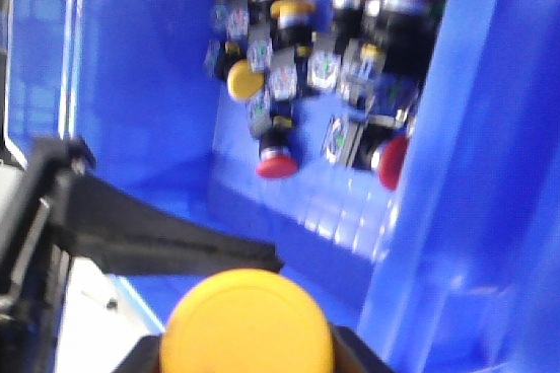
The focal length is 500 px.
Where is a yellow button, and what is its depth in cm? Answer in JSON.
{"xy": [247, 354], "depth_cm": 10.0}
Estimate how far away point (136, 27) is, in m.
0.490
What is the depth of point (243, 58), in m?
0.465
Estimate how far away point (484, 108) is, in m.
0.139
